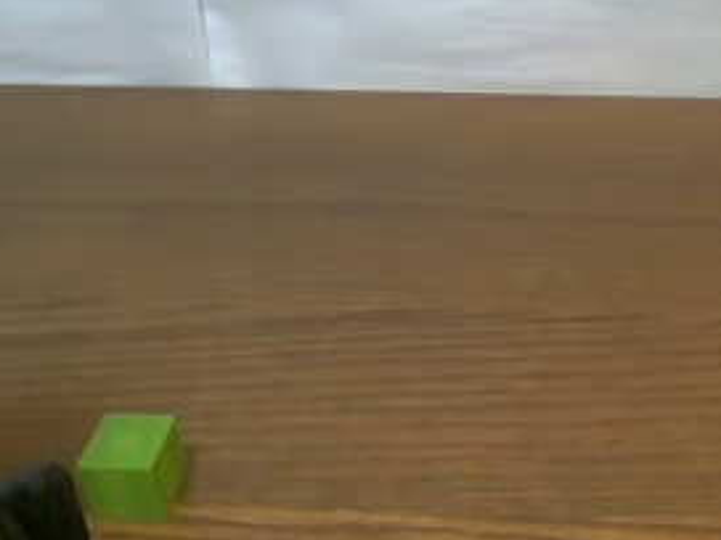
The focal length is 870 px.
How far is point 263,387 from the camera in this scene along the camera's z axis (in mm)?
386

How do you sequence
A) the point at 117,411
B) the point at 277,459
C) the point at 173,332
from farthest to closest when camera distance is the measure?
the point at 173,332 > the point at 117,411 > the point at 277,459

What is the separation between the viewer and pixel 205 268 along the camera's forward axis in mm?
469

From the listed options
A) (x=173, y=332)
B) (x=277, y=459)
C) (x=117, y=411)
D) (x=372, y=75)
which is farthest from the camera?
(x=372, y=75)

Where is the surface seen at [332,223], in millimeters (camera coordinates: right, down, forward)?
(-14, -26, 496)

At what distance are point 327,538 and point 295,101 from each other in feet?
1.289

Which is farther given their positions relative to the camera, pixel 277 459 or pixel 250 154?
pixel 250 154

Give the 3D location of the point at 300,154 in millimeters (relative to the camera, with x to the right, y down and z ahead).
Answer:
(-36, -74, 571)

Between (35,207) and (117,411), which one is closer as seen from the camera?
(117,411)

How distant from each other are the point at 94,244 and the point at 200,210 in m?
0.060

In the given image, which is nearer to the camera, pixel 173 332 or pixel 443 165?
pixel 173 332

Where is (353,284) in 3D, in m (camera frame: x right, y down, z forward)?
(-0.002, 0.007, 0.445)

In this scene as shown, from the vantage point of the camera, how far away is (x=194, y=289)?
45.3 centimetres

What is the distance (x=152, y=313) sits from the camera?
0.439 meters

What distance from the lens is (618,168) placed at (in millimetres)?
527

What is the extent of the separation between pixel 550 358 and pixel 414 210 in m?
0.150

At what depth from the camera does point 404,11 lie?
2.009ft

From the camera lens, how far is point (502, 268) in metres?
0.448

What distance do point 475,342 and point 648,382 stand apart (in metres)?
0.080

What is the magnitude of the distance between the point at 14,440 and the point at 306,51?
36.6 cm

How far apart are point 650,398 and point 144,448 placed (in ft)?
0.660

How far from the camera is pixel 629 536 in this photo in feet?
0.987

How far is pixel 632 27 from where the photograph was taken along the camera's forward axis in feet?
1.934
